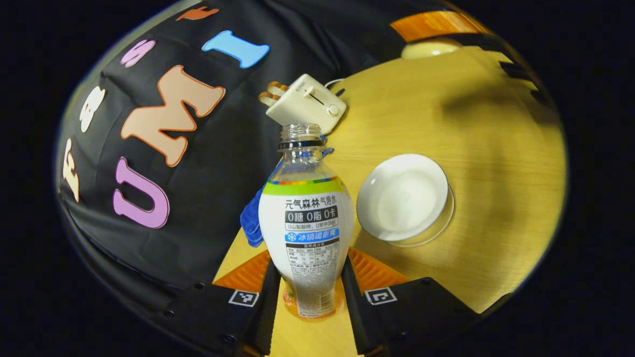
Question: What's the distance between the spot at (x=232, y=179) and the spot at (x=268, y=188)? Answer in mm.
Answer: 532

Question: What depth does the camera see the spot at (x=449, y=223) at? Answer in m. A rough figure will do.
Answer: 0.12

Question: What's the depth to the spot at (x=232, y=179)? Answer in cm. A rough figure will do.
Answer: 55

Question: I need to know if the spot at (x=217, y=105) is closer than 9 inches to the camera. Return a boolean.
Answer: false

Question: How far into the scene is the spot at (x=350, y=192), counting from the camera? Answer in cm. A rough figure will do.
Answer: 26

